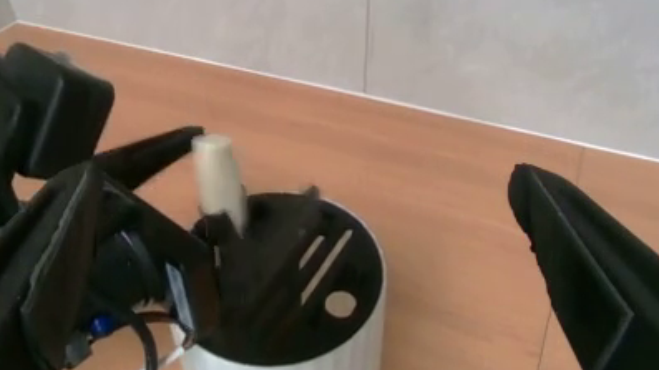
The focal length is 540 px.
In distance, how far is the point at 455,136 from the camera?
798 mm

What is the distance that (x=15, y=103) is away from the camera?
8.74 inches

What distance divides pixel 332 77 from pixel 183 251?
632mm

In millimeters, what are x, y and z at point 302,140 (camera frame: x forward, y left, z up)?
(802, 42, 66)

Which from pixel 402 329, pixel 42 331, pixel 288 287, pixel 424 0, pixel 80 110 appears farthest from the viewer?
pixel 424 0

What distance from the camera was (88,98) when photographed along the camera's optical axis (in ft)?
0.760

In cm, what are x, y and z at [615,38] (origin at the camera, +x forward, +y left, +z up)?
(66.6, -32.9, 17.0)

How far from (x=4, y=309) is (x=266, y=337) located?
0.262 meters

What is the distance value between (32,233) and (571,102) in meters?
0.744

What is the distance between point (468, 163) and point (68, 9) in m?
0.791

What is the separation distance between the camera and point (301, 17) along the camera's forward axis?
0.807 meters

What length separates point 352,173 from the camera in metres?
0.742

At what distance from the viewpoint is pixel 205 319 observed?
0.277m

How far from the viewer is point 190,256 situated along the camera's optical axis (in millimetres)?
261

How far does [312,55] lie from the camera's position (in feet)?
2.764

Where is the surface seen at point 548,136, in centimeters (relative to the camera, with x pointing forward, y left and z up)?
(77.7, -29.7, 6.6)

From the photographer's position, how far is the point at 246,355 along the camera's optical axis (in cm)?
31.9

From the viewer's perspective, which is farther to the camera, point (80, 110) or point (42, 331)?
point (80, 110)

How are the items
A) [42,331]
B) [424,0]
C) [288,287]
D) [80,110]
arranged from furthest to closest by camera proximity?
[424,0], [288,287], [80,110], [42,331]

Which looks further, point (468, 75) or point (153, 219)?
point (468, 75)

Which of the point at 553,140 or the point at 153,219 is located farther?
the point at 553,140

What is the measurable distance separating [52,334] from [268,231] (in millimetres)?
299

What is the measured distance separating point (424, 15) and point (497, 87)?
0.138 metres
